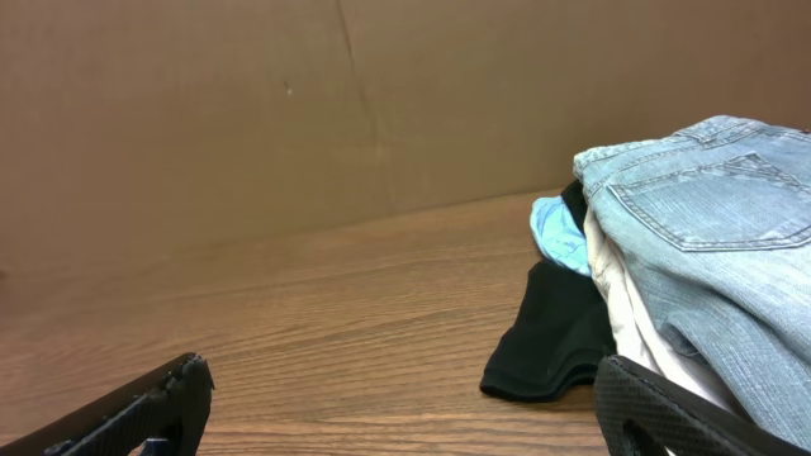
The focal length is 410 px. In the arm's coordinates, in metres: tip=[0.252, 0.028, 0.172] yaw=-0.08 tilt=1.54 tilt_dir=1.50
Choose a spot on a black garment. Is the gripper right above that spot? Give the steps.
Black garment: at (553, 347)
Spot straight below the gripper: below the image
Error right in the image ≈ 0.078 m
Error up in the image ≈ 0.173 m
Image right, in the arm's axes = (cos(yaw), sin(yaw)) = (cos(-0.08), sin(-0.08)) = (0.997, -0.080)
Image up, in the arm's axes = (-sin(yaw), cos(yaw)) = (0.080, 0.997)
Move = error right * image right + error up * image up = 0.078 * (0.997, -0.080) + 0.173 * (0.080, 0.997) = (0.092, 0.166) m
New position = tip + move = (0.252, 0.028) + (0.092, 0.166) = (0.344, 0.194) m
Distance to move = sqrt(0.092^2 + 0.166^2) = 0.190 m
Lined up (within 0.02 m)? 0.190 >= 0.02, so no
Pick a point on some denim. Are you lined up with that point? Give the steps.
Denim: at (700, 194)
Spot straight below the gripper: below the image
Error right in the image ≈ 0.224 m
Error up in the image ≈ 0.240 m
Image right, in the arm's axes = (cos(yaw), sin(yaw)) = (cos(-0.08), sin(-0.08)) = (0.997, -0.080)
Image up, in the arm's axes = (-sin(yaw), cos(yaw)) = (0.080, 0.997)
Move = error right * image right + error up * image up = 0.224 * (0.997, -0.080) + 0.240 * (0.080, 0.997) = (0.243, 0.221) m
New position = tip + move = (0.252, 0.028) + (0.243, 0.221) = (0.495, 0.249) m
Distance to move = sqrt(0.243^2 + 0.221^2) = 0.328 m
Lined up (within 0.02 m)? 0.328 >= 0.02, so no
